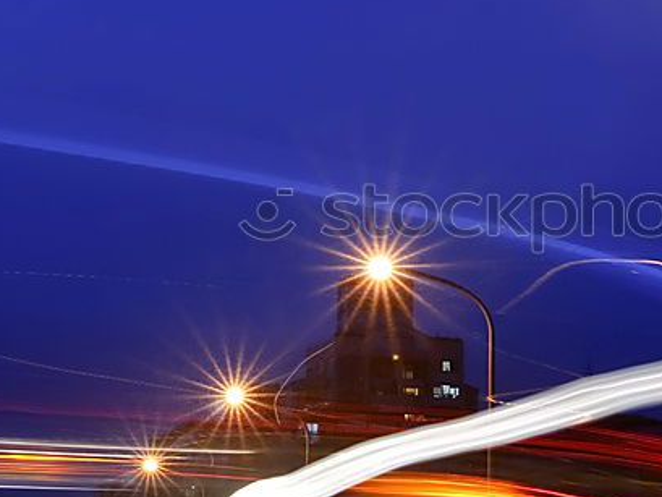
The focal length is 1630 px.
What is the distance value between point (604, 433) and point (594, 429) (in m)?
0.60

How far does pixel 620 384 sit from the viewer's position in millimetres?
29607

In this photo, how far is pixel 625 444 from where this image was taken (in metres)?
31.5

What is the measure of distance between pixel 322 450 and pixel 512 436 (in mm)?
46886

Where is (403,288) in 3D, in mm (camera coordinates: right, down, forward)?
(2275, 1265, 50722)

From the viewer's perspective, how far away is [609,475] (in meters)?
57.5

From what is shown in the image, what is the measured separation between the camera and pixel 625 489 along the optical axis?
61333 millimetres

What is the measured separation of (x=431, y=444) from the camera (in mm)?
32524

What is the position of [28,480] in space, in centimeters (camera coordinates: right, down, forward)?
(-698, 538, 3895)

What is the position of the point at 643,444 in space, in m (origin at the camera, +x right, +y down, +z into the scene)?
(5.97, 3.76, 30.78)

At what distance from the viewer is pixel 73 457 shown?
3869 cm

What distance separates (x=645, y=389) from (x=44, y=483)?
17.0 m

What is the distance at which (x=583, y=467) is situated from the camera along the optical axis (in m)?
63.1

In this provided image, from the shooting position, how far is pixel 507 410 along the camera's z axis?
99.3 feet

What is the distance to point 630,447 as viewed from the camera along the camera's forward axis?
31.8 m

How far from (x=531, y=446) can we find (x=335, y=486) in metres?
6.60
